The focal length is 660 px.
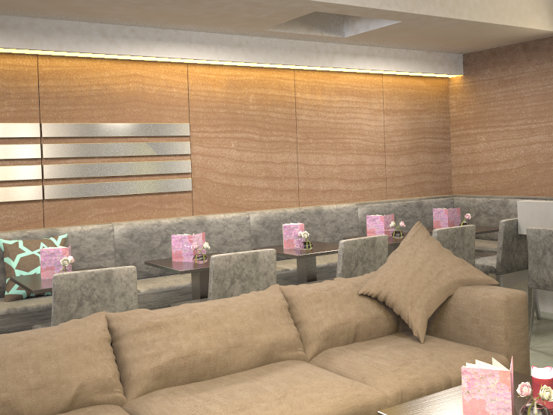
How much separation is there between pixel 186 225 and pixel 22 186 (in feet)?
3.71

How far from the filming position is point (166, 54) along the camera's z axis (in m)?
4.56

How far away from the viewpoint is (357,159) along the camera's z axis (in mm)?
5781

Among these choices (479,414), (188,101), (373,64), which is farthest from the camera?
(373,64)

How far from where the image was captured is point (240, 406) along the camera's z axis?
2286mm

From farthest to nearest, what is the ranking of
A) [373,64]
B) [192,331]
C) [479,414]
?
[373,64] > [192,331] > [479,414]

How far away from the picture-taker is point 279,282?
15.4ft

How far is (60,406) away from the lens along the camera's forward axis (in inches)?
89.3

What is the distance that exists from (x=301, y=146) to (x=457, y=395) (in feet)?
11.1

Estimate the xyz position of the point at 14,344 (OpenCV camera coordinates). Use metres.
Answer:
(-0.88, 0.46, 2.27)

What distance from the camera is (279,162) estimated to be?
5336 millimetres

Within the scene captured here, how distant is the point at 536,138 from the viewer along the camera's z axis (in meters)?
5.61

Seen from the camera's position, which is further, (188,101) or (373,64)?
(373,64)

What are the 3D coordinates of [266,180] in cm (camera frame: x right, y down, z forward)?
(-8, -22, 528)

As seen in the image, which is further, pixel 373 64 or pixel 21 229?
pixel 373 64

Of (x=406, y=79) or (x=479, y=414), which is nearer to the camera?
(x=479, y=414)

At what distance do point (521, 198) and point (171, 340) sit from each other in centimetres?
399

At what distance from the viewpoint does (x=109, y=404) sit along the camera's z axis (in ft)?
7.80

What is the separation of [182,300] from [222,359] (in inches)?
68.3

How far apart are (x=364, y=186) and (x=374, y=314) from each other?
291 centimetres

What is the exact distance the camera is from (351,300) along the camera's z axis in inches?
118

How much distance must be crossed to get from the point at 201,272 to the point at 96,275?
3.09 ft

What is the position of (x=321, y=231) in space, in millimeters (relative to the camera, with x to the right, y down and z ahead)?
(360, 194, 5367)
